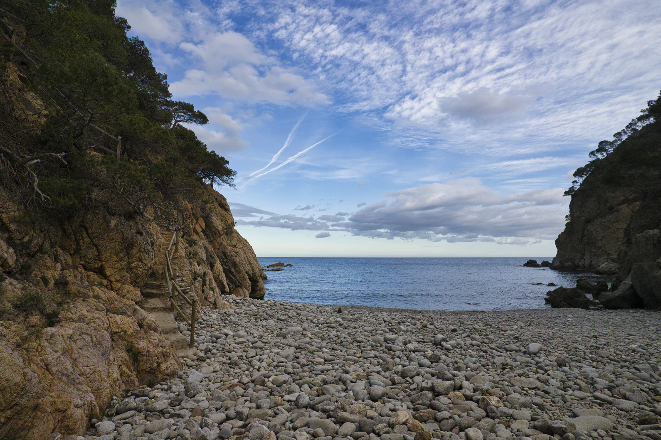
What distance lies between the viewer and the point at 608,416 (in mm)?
5142

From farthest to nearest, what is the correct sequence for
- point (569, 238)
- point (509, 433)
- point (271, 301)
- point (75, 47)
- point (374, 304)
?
point (569, 238), point (374, 304), point (271, 301), point (75, 47), point (509, 433)

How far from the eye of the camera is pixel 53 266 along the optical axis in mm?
6065

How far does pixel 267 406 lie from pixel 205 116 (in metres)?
22.2

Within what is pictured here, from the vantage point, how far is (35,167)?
651 cm

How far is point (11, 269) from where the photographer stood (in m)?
5.26

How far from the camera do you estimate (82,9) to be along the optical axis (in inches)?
491

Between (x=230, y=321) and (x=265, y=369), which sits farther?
(x=230, y=321)

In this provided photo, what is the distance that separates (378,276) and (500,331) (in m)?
47.3

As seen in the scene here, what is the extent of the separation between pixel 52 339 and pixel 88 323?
2.93 ft

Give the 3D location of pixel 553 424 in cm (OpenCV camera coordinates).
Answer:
(349, 321, 481)

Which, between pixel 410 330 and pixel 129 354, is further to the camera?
pixel 410 330

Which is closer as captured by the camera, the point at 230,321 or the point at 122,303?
the point at 122,303

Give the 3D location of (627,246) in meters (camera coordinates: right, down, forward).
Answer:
(24.63, 2.21, 25.50)

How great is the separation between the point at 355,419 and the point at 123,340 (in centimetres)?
464

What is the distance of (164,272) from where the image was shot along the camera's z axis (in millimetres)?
10233

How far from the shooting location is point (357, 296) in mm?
31840

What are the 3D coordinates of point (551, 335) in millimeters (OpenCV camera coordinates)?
(7579, 3972, 10570)

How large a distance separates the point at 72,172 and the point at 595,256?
71595 millimetres

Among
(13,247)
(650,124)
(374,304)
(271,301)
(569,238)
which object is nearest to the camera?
(13,247)

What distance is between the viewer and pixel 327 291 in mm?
35704

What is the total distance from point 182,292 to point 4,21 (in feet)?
26.3

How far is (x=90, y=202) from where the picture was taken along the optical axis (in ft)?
24.4
